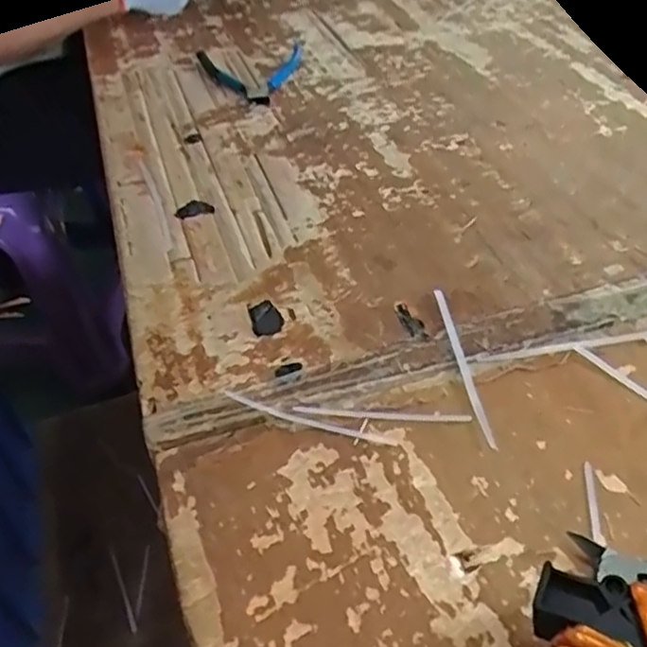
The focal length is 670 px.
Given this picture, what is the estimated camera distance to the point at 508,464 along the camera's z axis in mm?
399

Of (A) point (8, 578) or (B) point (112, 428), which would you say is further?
(B) point (112, 428)

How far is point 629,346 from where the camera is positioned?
18.11 inches

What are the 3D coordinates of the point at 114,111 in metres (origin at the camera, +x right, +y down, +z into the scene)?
(-0.235, -0.240, 0.753)

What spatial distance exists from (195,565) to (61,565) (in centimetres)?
72.4

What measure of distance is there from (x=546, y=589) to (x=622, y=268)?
29.1cm

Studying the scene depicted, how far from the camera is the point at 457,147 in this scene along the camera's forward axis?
0.659m

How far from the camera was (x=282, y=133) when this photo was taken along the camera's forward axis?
0.693 meters

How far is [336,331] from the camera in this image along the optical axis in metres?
0.478

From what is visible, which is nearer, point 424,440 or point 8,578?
point 424,440

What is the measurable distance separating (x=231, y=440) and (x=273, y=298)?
0.129m

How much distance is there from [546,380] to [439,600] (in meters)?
0.171

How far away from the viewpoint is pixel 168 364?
0.459m

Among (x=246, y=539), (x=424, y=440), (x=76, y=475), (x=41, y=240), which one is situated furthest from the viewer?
(x=41, y=240)

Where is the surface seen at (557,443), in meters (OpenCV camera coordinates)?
(0.144, 0.073, 0.409)

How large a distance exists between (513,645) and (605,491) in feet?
0.358

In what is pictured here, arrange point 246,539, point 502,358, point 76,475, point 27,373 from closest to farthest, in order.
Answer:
point 246,539 < point 502,358 < point 76,475 < point 27,373

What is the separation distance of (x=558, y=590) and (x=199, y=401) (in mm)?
240

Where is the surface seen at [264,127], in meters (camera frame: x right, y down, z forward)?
(-0.062, -0.207, 0.702)

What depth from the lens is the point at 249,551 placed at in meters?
0.367

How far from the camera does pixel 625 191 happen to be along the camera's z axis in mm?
589

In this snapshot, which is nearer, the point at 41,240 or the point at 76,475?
the point at 76,475

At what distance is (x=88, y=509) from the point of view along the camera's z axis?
40.27 inches
